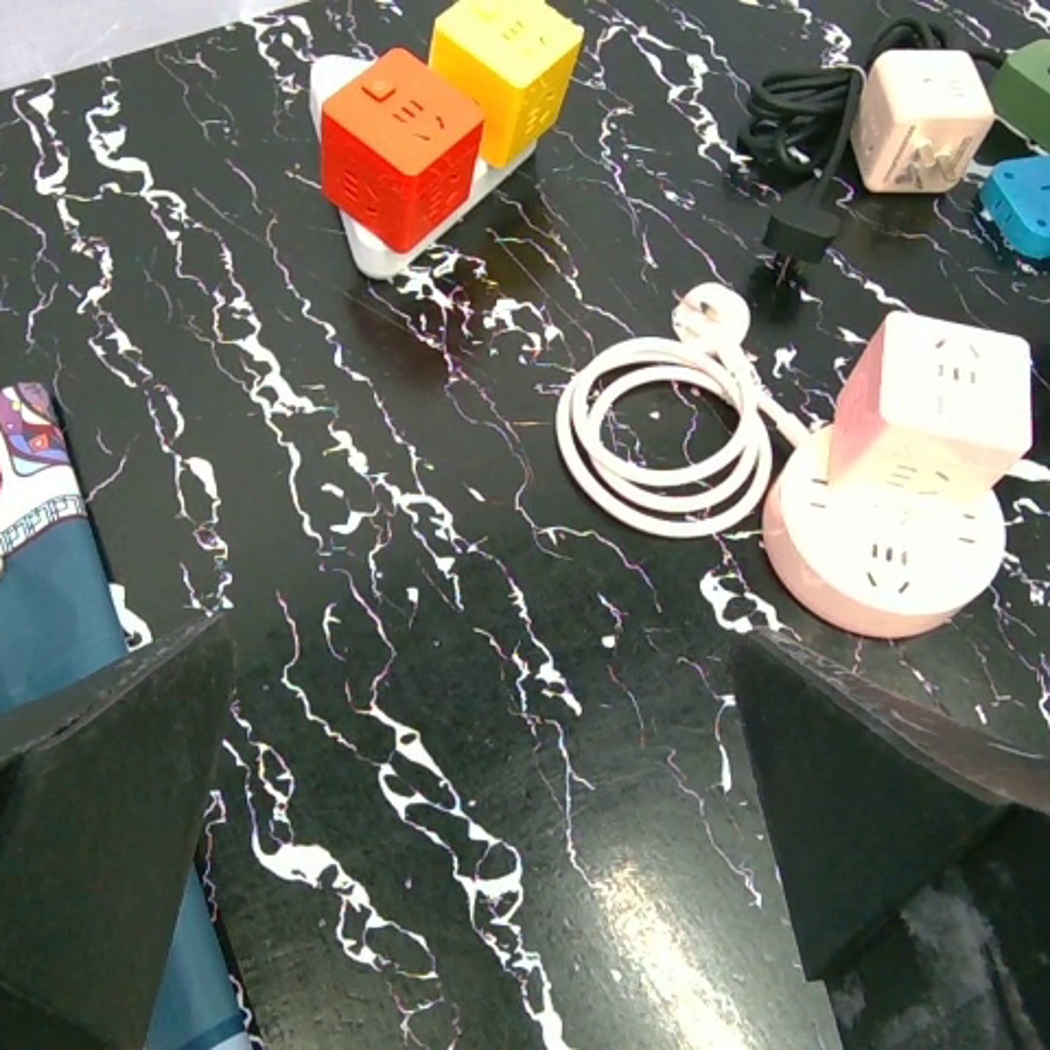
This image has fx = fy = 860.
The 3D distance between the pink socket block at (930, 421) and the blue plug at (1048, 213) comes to 25.7 cm.
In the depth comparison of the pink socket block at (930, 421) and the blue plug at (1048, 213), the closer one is the pink socket block.
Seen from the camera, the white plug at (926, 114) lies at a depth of 46.6 cm.
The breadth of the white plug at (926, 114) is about 7.4 cm.
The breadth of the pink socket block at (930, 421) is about 7.5 cm.
